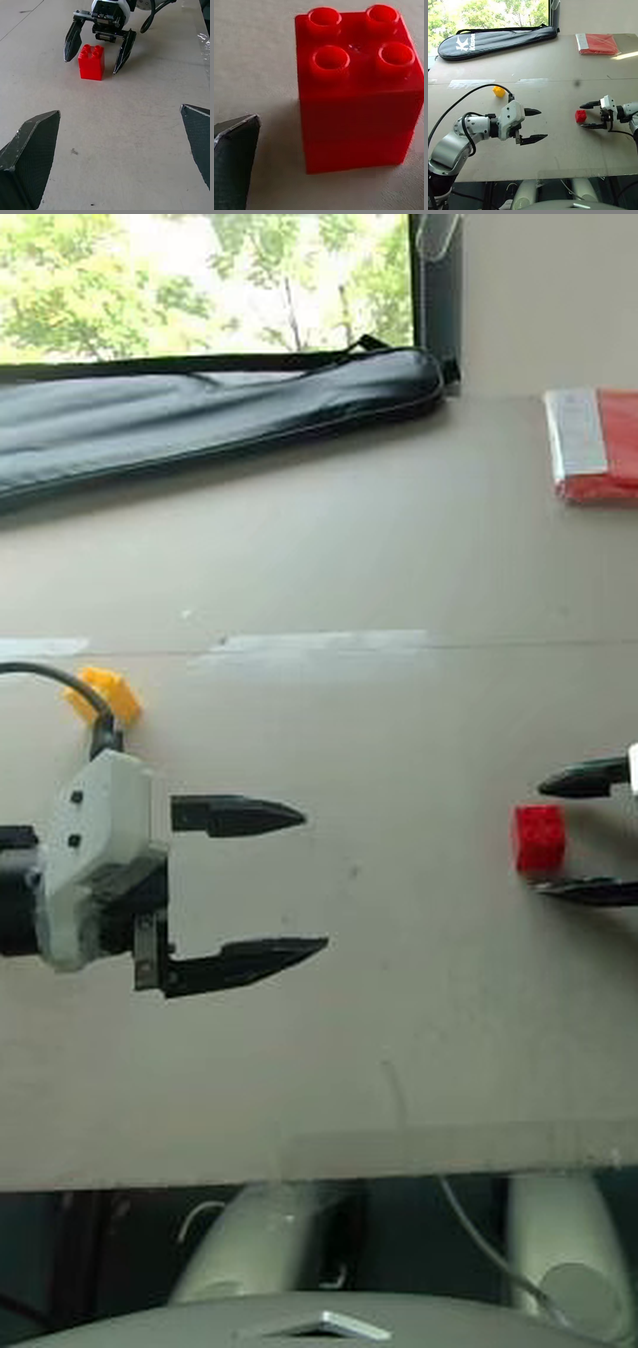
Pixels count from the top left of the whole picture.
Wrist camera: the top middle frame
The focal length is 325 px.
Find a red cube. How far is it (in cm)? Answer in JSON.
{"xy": [358, 86], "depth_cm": 7.8}
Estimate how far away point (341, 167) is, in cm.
10.0
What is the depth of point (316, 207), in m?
0.094
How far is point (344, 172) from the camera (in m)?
0.102
